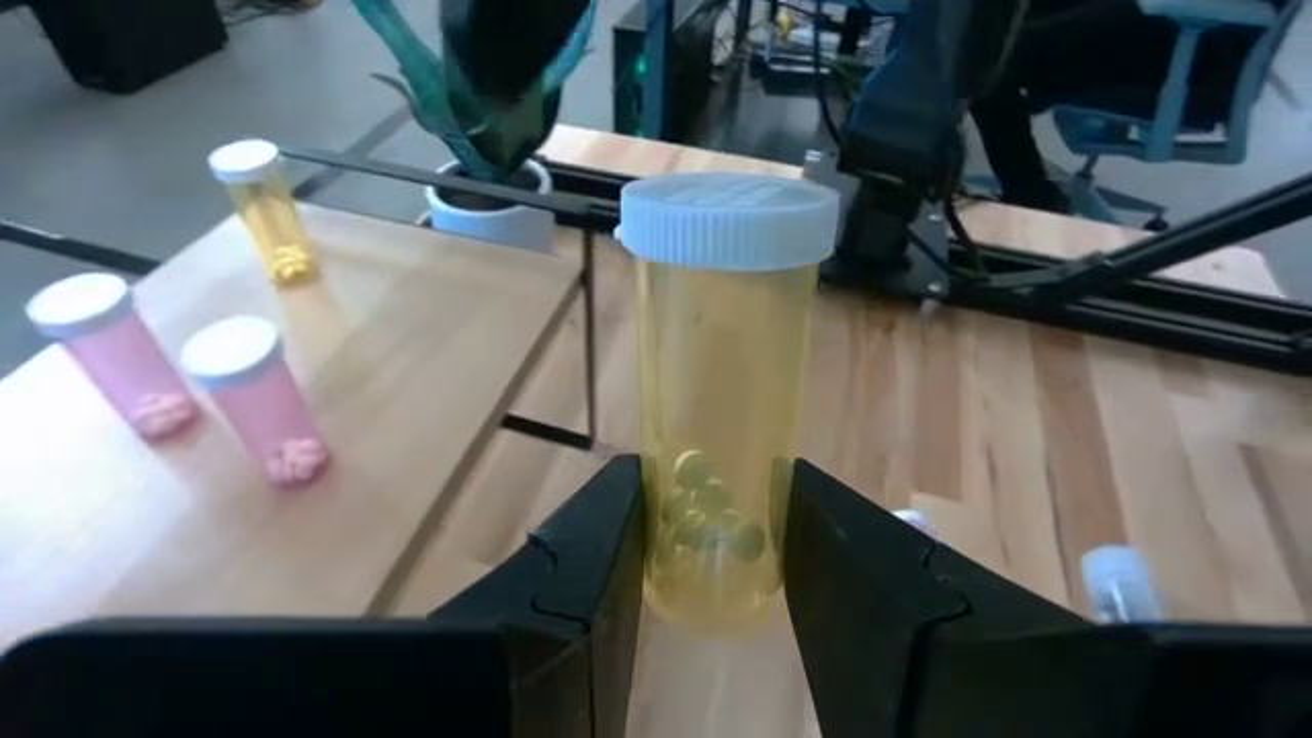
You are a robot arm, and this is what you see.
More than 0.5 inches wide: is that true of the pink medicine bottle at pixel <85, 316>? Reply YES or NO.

YES

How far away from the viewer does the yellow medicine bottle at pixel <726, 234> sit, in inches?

3.1

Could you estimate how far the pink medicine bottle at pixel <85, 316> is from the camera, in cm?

21.5

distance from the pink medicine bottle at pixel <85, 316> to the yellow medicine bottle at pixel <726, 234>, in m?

0.240

